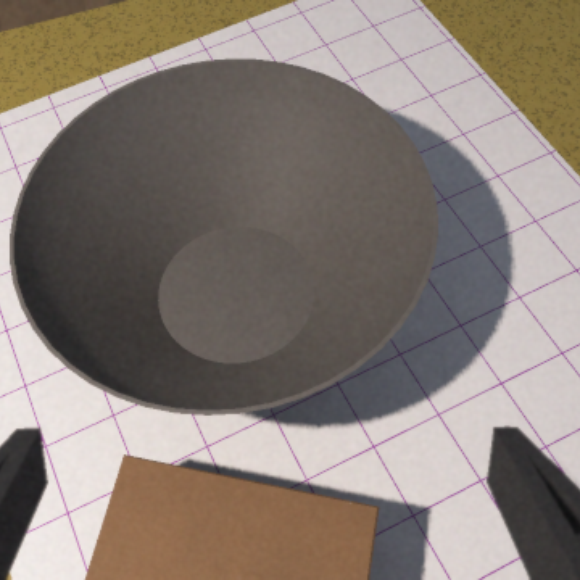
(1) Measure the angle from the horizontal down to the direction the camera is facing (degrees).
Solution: 60
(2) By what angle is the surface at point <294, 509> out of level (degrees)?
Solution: 0
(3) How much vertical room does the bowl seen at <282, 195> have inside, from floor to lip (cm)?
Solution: 6
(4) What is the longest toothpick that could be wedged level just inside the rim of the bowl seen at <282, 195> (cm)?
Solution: 17
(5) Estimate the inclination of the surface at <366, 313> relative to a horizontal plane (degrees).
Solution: 54
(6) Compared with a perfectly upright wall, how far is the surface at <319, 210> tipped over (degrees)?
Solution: 39
